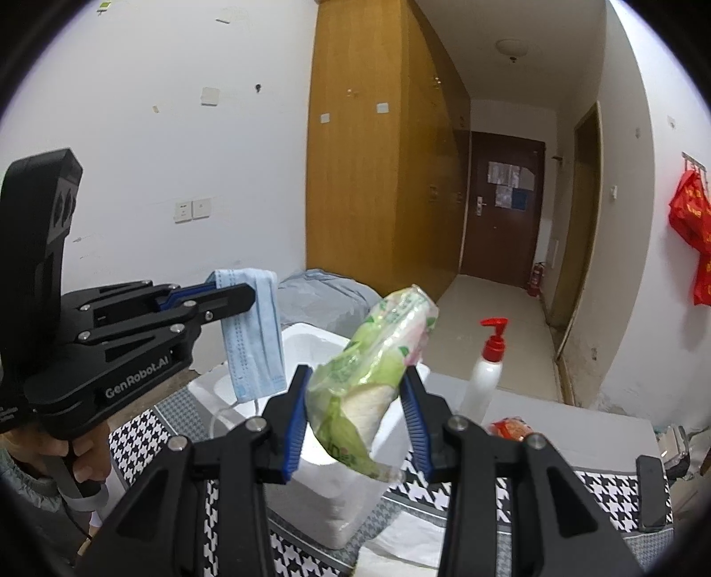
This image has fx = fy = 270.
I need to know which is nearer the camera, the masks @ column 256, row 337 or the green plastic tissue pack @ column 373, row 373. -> the green plastic tissue pack
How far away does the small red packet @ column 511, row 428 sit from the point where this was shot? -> 334 mm
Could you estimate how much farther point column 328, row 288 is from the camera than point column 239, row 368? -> 1343 mm
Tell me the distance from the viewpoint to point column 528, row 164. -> 2657 mm
